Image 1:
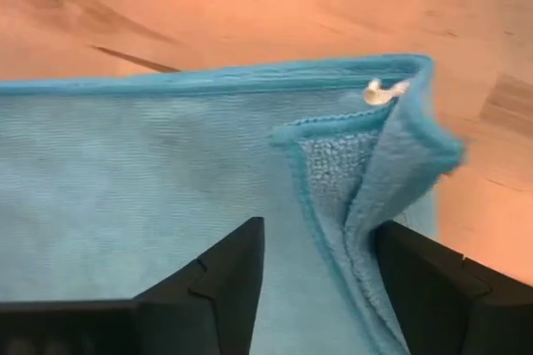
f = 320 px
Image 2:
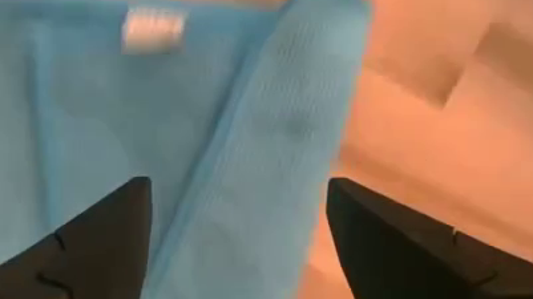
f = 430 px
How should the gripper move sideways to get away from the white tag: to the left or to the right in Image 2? Right.
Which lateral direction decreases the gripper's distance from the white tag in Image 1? Right.
